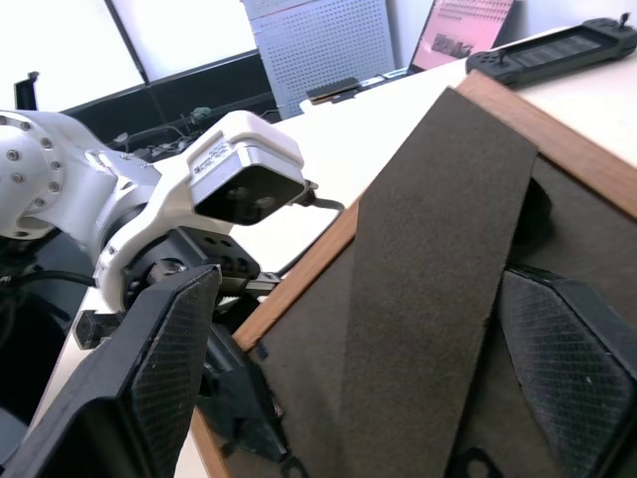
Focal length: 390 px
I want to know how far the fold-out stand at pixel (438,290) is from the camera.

10.3 cm.

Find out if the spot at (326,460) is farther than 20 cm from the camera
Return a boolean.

False

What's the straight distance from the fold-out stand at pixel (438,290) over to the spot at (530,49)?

65.2 cm.

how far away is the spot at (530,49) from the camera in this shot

59.6 cm.

